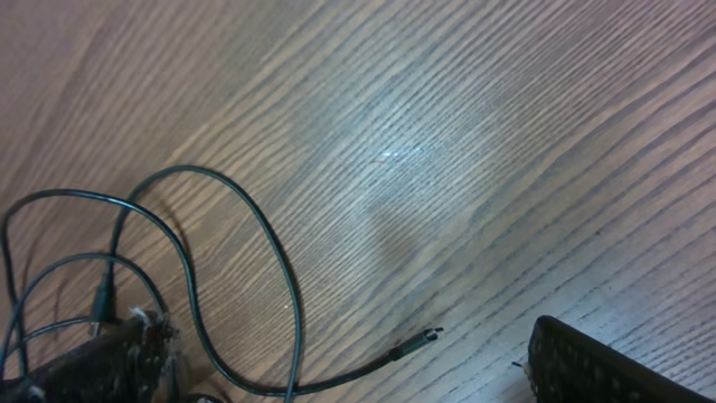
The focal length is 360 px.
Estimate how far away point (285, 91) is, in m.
0.246
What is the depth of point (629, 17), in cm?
19.2
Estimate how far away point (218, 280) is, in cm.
26.8
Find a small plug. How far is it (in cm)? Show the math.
Location: (426, 336)
Endpoints: (391, 355), (442, 328)
Size in pixels = √((442 − 391)² + (355 − 328)²) = 58 px
Actual size ≈ 3.8 cm
Distance from the camera = focal length × actual size / size in pixels = 360 × 3.8 / 58 = 23.6 cm
